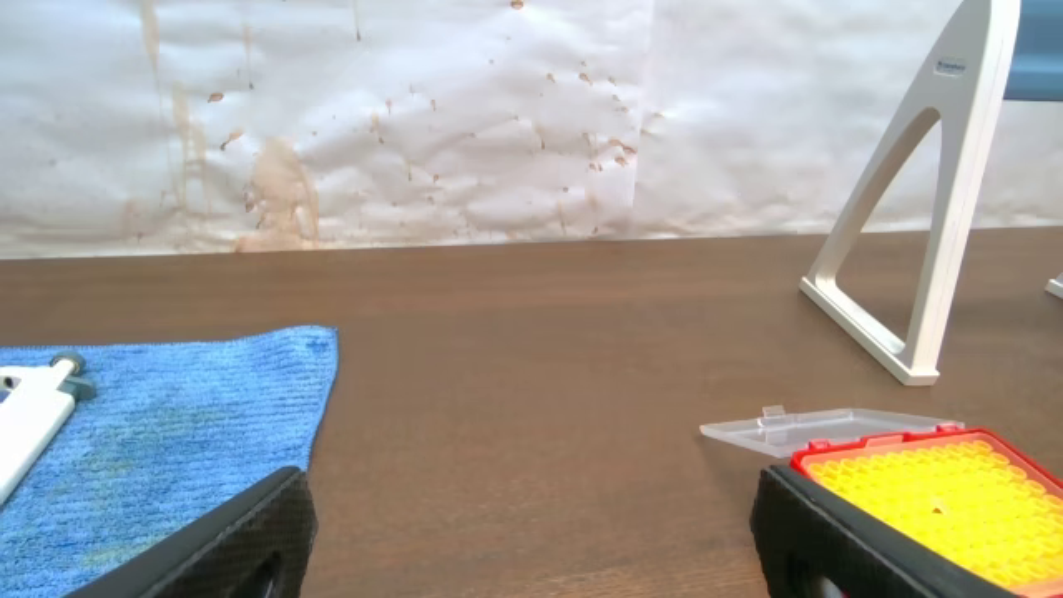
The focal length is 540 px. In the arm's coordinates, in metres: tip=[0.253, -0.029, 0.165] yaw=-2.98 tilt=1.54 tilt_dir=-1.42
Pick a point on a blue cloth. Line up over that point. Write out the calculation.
Blue cloth: pixel (201, 417)
Going straight down, the gripper lands: below the picture
Gap right in the picture ≈ -0.214 m
Gap up in the picture ≈ 0.194 m
Picture right, in the arm's axes = (cos(yaw), sin(yaw)) = (cos(-2.98), sin(-2.98)) = (-0.987, -0.161)
Picture up, in the arm's axes = (-sin(yaw), cos(yaw)) = (0.161, -0.987)
Move = gap right · picture right + gap up · picture up = -0.214 · (-0.987, -0.161) + 0.194 · (0.161, -0.987) = (0.242, -0.157) m
New position = tip + move = (0.253, -0.029) + (0.242, -0.157) = (0.495, -0.186) m
Distance to move = √(0.242² + (-0.157)²) = 0.288 m
Lined up already (within 0.02 m)? 0.288 ≥ 0.02, so no
